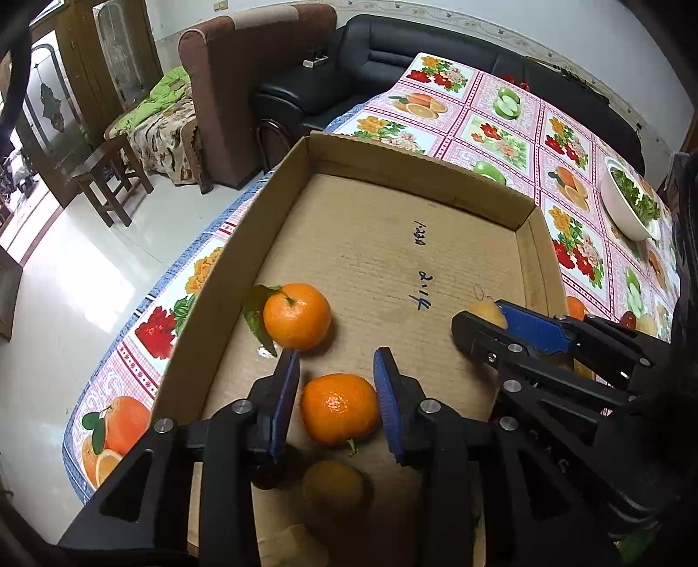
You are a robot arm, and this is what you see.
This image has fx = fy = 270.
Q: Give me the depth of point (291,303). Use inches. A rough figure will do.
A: Its depth is about 5 in.
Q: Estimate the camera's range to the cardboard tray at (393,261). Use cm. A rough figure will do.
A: About 18 cm.
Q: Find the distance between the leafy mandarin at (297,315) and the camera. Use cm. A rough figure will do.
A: 12 cm from the camera.
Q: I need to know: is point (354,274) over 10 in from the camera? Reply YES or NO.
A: NO
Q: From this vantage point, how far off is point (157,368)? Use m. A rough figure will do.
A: Maybe 0.14 m.
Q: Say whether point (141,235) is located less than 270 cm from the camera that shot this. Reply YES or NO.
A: YES
